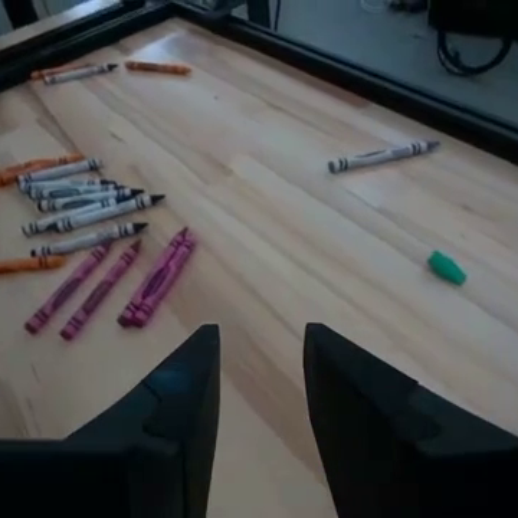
Which direction, left or right, is a sideways-moving arm going if it passes over the magenta crayon near column 82, row 272 before the grey-white crayon near column 379, row 157? right
Of the two upright gridlines in a rule-of-thirds overlay, which one, right or left, is closer to the magenta crayon near column 82, row 272? left
